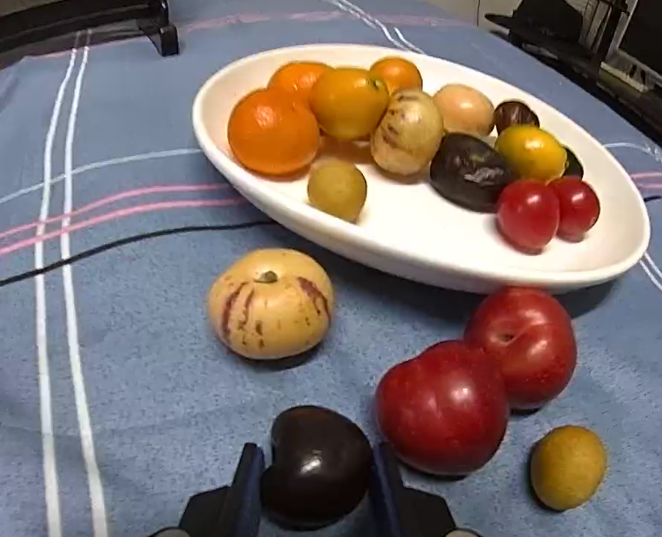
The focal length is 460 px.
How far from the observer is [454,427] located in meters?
0.112

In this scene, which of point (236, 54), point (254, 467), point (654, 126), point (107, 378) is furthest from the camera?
point (654, 126)

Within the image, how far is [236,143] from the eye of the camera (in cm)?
20.1

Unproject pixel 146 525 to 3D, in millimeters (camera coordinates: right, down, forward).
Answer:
(-50, 69, 104)

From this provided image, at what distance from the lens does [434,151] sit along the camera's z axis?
0.217m

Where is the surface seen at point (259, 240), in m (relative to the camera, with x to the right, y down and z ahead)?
(-0.030, -0.012, 0.193)

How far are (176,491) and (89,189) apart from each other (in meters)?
0.159

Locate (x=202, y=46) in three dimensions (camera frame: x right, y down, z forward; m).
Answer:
(-0.116, -0.212, 0.385)

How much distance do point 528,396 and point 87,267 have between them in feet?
0.568

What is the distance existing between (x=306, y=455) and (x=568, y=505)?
85 millimetres

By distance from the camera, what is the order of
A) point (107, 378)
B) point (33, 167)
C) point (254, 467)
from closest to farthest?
point (254, 467) → point (107, 378) → point (33, 167)

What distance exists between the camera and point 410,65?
285 millimetres

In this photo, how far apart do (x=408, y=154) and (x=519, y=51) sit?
419 mm

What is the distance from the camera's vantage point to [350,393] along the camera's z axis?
0.483 ft

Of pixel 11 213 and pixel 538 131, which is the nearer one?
pixel 11 213

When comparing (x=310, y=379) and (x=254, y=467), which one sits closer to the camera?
(x=254, y=467)

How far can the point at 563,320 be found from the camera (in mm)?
141

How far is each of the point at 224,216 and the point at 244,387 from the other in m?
0.085

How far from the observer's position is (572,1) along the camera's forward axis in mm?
1140

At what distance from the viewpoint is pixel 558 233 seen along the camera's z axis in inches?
8.75

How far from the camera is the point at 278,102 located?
203 mm

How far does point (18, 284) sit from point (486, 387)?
18.1cm

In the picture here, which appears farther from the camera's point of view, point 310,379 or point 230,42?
point 230,42
